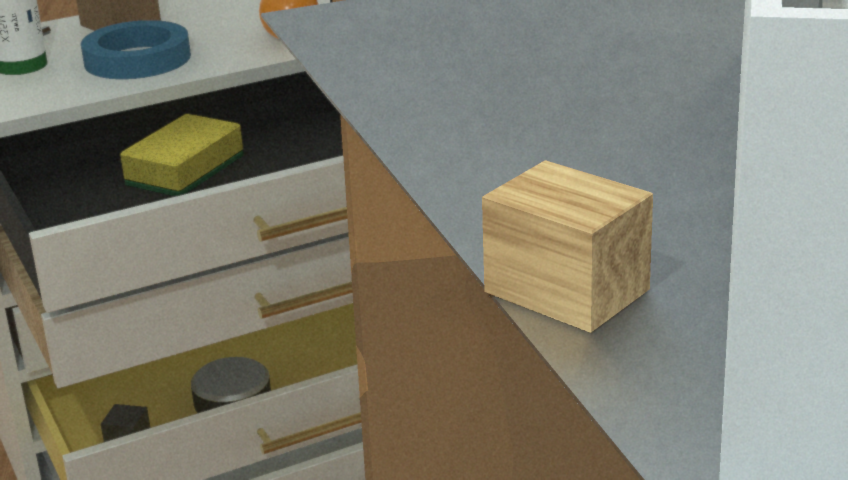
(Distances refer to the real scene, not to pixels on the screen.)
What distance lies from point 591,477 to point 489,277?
0.092m

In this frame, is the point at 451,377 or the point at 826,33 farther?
the point at 451,377

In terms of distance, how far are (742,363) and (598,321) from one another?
0.085 meters

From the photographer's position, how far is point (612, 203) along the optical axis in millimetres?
410

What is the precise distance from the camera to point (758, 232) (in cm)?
31.4

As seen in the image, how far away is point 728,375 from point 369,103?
272 mm

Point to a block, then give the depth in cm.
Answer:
(567,244), 40.3 cm

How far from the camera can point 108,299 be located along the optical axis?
4.119 ft

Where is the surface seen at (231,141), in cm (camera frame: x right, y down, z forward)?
(-19.6, -10.0, 144.3)

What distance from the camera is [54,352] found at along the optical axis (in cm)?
124.7

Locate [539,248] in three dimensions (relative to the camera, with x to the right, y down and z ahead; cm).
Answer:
(3.4, 0.2, 41.1)

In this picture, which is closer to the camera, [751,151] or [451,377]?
[751,151]

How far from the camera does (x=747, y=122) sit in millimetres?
302

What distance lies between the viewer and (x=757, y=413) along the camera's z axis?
33.6 centimetres

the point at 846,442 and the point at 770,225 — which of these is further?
the point at 846,442

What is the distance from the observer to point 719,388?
0.383 m

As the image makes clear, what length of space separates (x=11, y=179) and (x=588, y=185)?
3.642 ft

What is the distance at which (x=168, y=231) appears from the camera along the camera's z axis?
122.4 centimetres
